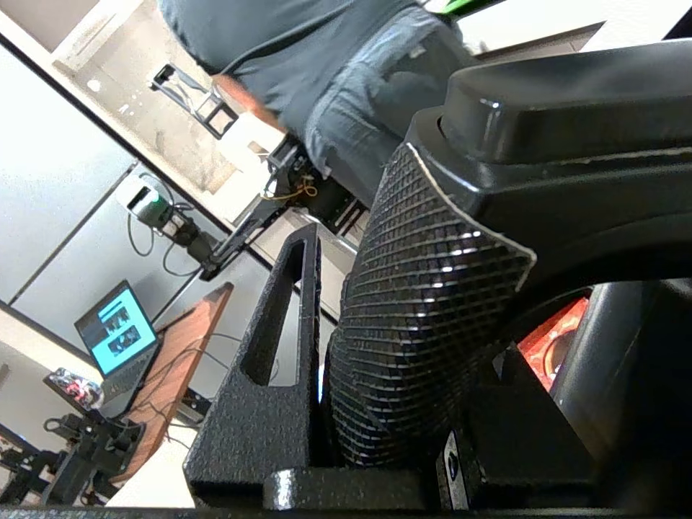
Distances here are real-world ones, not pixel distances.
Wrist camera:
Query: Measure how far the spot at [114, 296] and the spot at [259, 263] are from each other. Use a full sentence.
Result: The direct distance between the spot at [114, 296] and the spot at [259, 263] works out to 47 cm.
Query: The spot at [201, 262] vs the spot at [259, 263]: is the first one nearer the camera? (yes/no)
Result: yes
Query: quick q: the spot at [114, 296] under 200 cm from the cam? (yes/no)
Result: yes
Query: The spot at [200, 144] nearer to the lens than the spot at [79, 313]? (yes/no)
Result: no
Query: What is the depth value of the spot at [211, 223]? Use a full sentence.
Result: In this image, the depth of the spot at [211, 223] is roughly 152 cm.
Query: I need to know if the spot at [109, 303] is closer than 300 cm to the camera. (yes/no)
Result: yes
